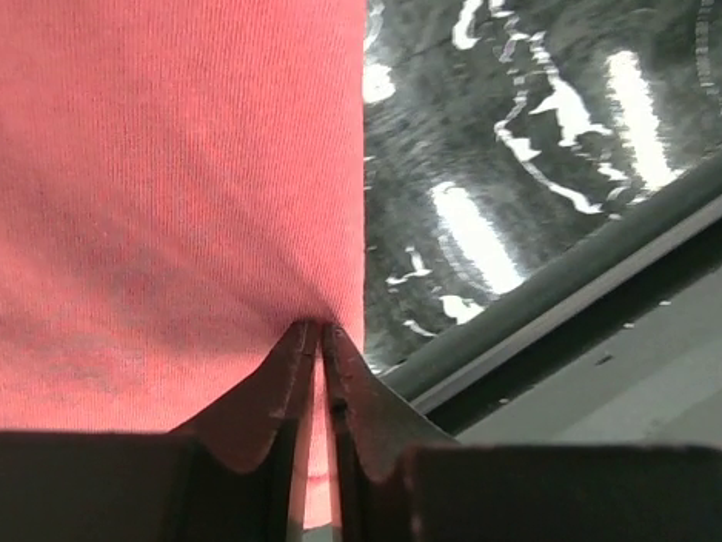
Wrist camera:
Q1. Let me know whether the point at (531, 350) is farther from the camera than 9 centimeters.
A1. yes

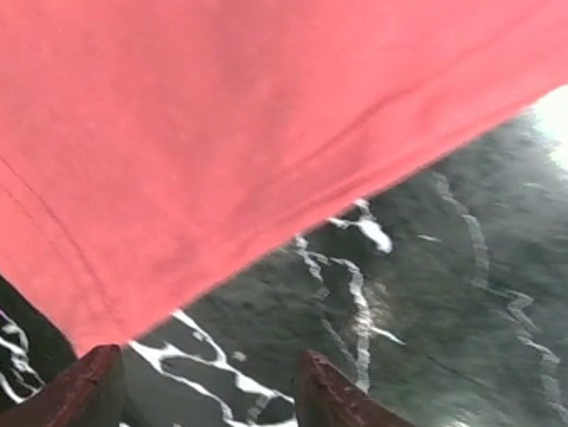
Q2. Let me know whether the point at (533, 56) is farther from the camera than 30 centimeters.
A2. no

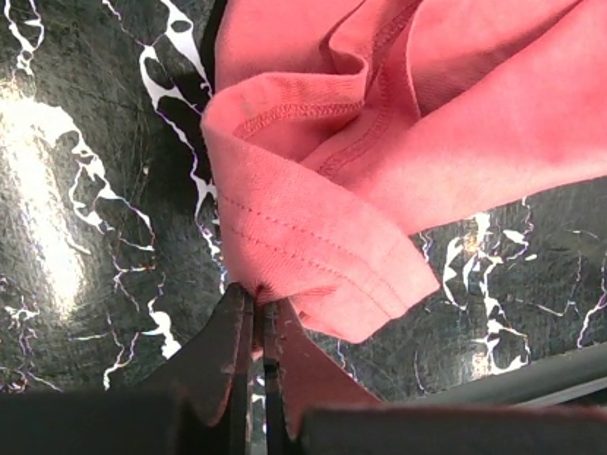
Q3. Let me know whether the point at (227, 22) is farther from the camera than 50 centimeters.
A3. no

